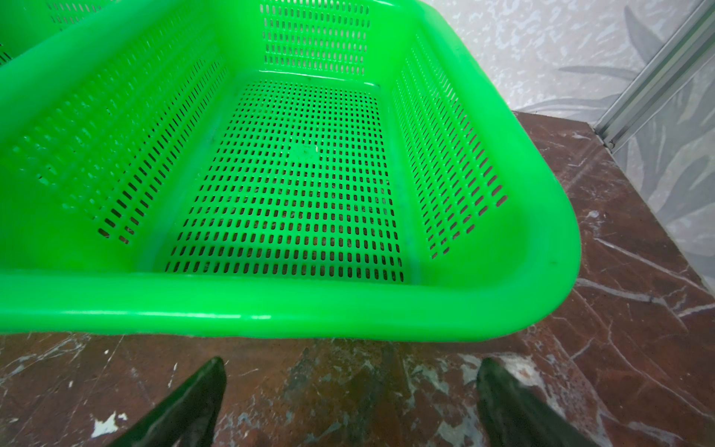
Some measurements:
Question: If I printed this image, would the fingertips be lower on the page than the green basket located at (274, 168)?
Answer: Yes.

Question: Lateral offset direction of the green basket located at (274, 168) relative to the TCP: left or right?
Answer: Pretty sure it's left.

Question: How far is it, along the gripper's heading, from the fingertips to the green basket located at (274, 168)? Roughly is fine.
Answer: Approx. 0.17m.

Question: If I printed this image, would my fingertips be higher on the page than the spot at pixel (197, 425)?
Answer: Yes.

